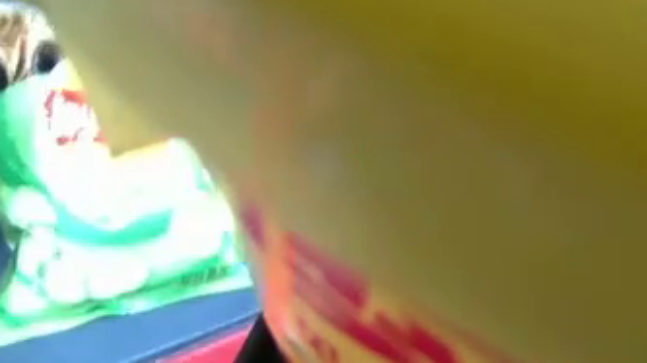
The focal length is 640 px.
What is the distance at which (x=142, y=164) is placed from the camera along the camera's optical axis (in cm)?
40.6

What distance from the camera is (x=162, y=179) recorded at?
0.419 meters

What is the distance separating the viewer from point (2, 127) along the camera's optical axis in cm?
39.2

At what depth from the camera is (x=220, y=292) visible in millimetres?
474

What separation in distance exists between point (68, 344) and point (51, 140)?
0.410 feet

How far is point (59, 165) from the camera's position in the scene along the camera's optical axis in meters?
0.391

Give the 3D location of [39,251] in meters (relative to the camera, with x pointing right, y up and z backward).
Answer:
(-0.162, -0.042, -0.397)

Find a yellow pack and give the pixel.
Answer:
[593, 181]

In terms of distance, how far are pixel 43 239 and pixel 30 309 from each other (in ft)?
0.145

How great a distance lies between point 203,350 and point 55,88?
0.186 metres

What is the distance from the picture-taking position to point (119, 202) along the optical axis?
15.84 inches

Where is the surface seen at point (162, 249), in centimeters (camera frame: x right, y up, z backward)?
(-10.1, -4.4, -42.4)

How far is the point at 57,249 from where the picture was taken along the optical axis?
0.395 meters

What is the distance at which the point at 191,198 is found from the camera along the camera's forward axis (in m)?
0.432
